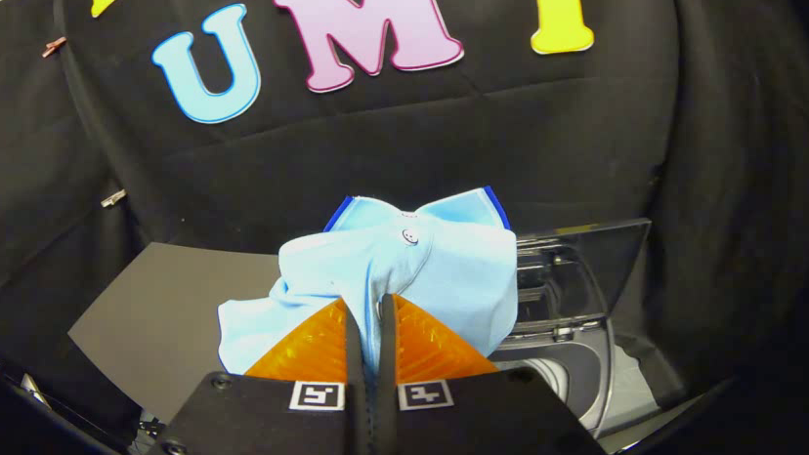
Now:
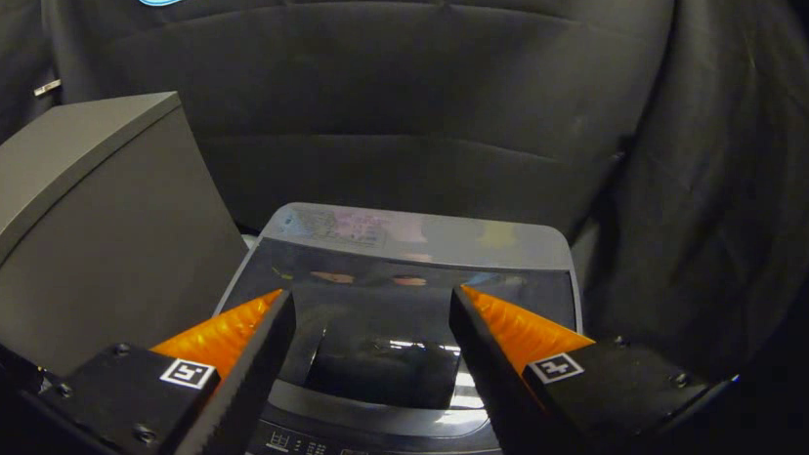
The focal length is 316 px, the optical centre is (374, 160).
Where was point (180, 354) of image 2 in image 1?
on the gripper
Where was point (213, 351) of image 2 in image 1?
on the gripper
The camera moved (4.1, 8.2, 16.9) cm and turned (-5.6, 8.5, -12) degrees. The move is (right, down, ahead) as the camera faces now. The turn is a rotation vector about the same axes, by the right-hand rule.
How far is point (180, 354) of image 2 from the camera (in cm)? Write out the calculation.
In image 1: it moves with the camera, so can't triangulate
Estimated depth ≈ 6.8 cm
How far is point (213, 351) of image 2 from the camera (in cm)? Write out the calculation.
In image 1: it moves with the camera, so can't triangulate
Estimated depth ≈ 7.7 cm
